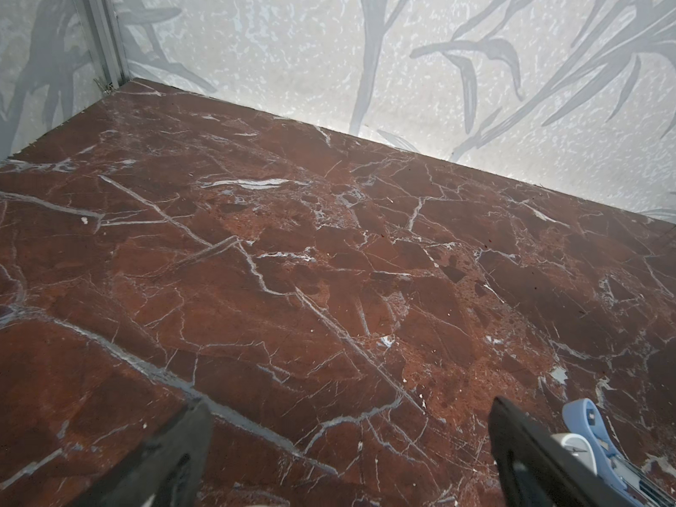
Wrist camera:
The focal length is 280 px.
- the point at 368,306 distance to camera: 0.266 m
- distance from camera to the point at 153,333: 0.208 m
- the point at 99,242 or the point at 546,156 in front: the point at 99,242
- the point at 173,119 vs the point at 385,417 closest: the point at 385,417
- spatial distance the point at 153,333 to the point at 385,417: 0.176 m
